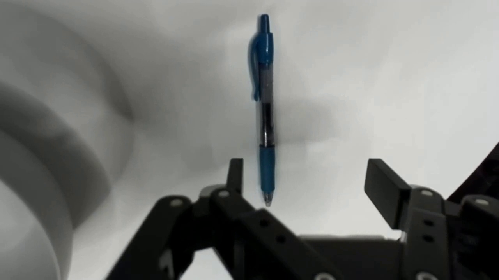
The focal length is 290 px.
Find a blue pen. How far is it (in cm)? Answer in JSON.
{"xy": [262, 45], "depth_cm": 18.3}
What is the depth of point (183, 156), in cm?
20.8
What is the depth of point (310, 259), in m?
0.07
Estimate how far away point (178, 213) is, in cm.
10.5
